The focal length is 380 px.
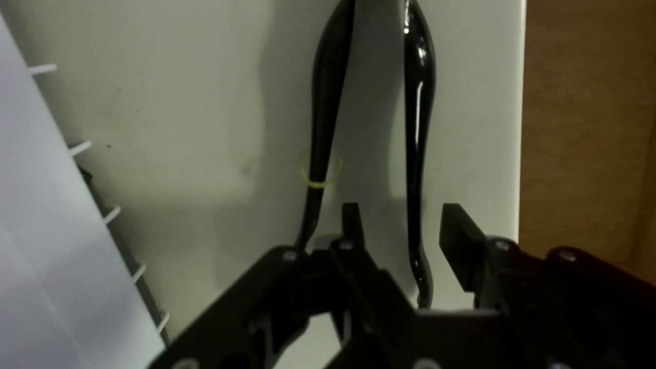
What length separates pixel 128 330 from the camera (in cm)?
18.2

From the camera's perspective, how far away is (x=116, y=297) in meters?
0.176

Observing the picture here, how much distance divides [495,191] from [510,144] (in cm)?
2.4

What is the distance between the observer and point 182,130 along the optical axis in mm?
185

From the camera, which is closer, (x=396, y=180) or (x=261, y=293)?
(x=261, y=293)

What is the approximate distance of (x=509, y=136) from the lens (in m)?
0.168

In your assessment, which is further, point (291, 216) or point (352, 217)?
point (291, 216)

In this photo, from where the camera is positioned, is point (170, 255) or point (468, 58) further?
point (170, 255)

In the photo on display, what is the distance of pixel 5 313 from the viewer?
0.121 m

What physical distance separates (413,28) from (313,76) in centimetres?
4.3

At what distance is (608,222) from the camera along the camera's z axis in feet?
1.165

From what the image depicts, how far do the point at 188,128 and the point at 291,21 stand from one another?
2.84 inches

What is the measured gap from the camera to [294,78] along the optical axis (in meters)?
0.168

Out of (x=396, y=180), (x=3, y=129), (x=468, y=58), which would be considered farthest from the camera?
(x=396, y=180)

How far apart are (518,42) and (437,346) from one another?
12.8 cm

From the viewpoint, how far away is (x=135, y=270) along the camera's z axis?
217 mm

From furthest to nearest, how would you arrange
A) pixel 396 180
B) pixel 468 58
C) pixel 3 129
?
pixel 396 180 → pixel 468 58 → pixel 3 129

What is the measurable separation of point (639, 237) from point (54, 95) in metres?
0.468

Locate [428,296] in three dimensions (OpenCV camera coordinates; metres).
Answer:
(0.049, 0.056, 0.191)

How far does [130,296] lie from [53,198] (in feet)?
0.210

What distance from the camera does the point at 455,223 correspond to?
151mm

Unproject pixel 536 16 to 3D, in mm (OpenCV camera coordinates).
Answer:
(157, -130, 288)

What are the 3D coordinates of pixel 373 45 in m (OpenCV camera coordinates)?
(0.018, -0.059, 0.157)
